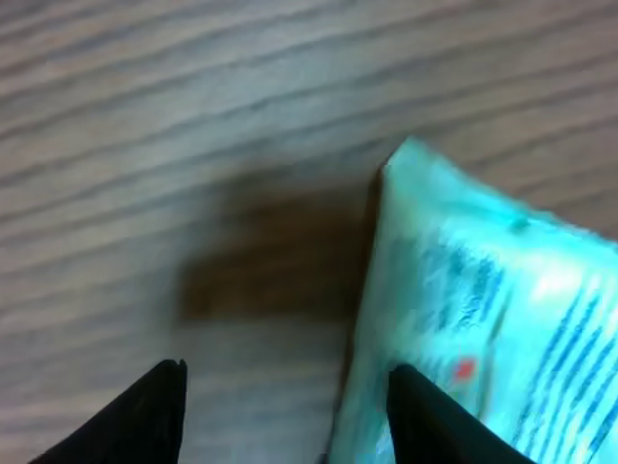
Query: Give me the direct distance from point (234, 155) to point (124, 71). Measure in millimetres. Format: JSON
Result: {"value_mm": 37}
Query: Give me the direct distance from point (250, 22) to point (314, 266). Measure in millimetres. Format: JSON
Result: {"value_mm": 68}
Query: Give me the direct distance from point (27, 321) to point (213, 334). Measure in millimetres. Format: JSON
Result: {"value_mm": 52}
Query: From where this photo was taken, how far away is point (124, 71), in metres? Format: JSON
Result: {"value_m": 0.108}
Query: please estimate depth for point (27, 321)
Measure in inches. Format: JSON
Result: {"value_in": 4.5}
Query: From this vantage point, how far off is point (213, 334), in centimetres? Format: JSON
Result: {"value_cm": 11.8}
